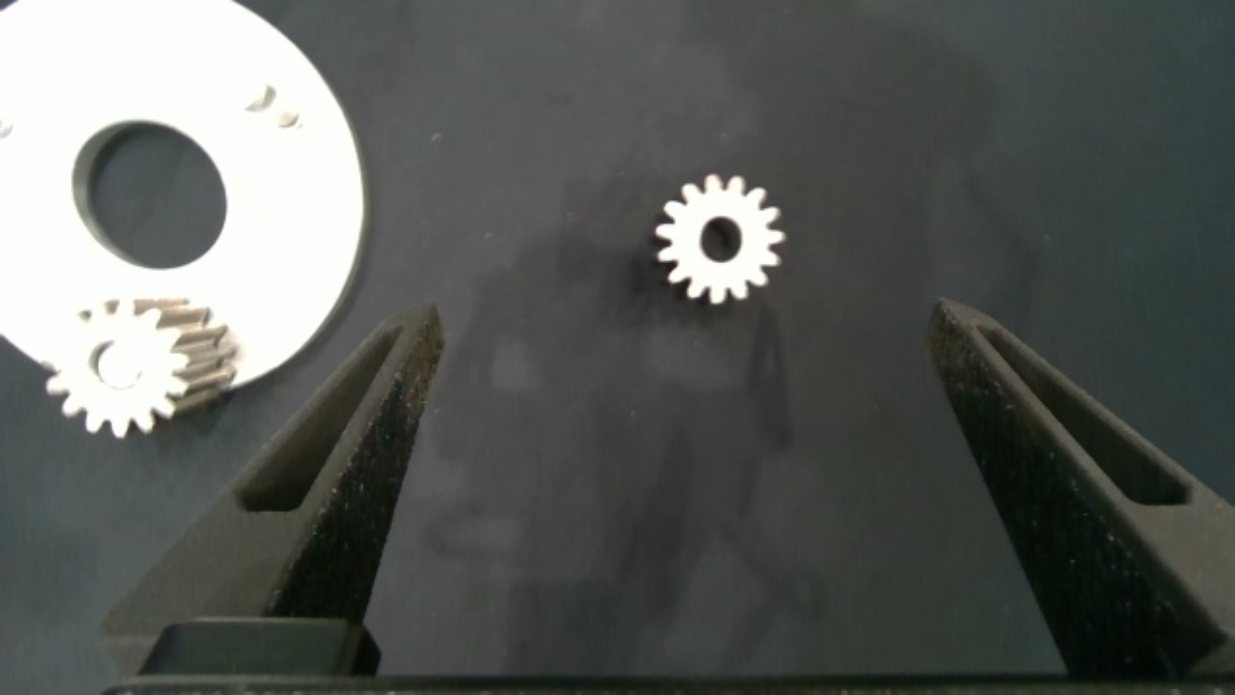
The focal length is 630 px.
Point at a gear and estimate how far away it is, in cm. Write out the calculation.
Pixel: (718, 278)
Edges: (683, 187), (749, 282)
Apparent size = √((749 − 683)² + (282 − 187)²) = 116 px
Actual size ≈ 3.8 cm
Depth = focal length × actual size / apparent size = 630 × 3.8 / 116 = 20.6 cm
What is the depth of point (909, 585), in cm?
25.6
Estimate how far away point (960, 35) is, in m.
0.230
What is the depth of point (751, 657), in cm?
25.5
